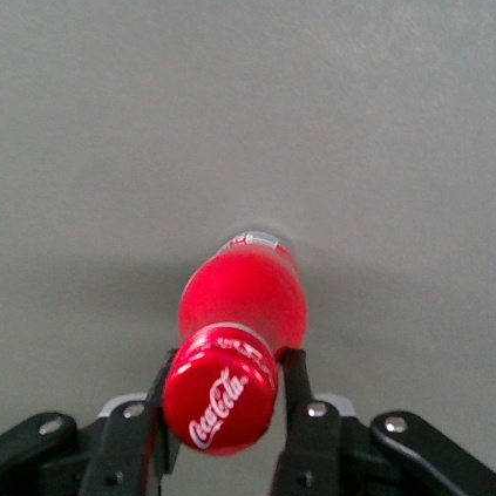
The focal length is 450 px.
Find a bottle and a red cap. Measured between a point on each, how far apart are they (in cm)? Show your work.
Bottle: at (244, 311), depth ~ 13.3 cm
Red cap: at (223, 379), depth ~ 9.9 cm
Gap across the image ~ 0.9 cm
Depth gap = 13.3 - 9.9 = 3.4 cm
Straight-line distance = sqrt(gap across the image**2 + depth gap**2) = sqrt(0.9**2 + 3.4**2) = 3.5 cm
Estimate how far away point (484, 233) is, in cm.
28.2
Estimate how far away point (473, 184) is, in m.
0.28
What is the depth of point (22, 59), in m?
0.29
